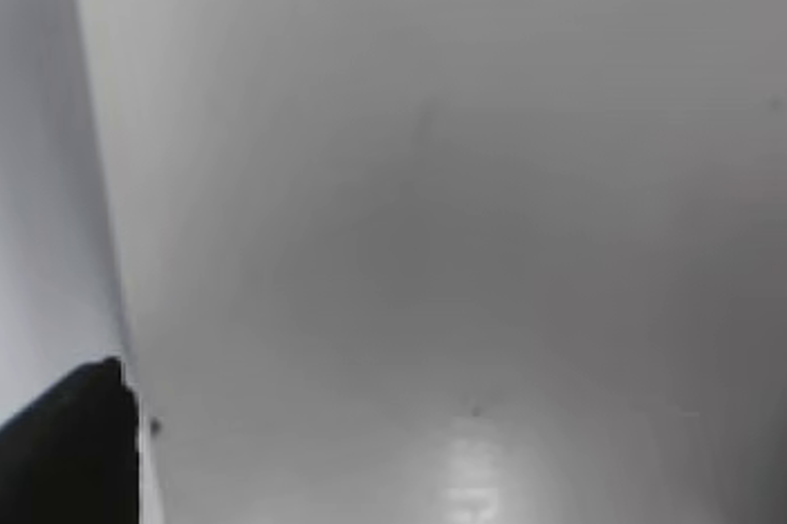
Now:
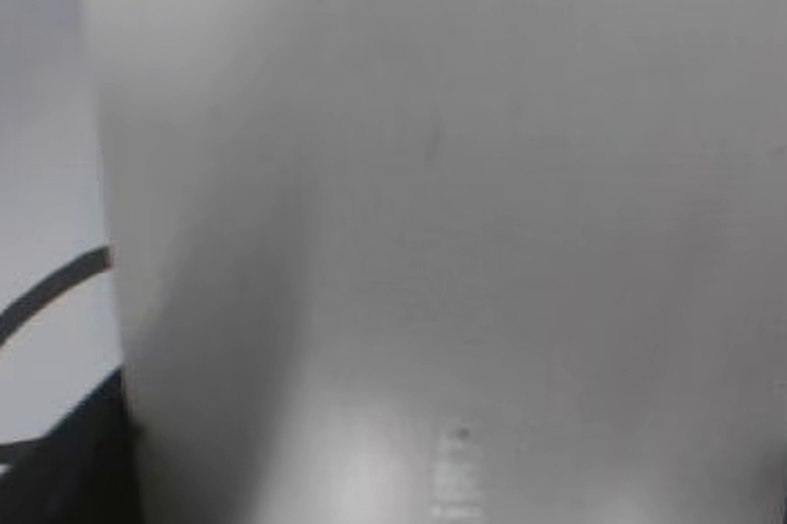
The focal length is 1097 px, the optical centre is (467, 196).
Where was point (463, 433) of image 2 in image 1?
moved
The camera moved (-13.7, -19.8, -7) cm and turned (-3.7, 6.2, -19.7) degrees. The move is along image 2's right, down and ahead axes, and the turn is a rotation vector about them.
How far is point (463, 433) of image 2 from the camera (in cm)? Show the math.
Match in image 1: it moved, so can't triangulate
Estimated depth ≈ 10.0 cm
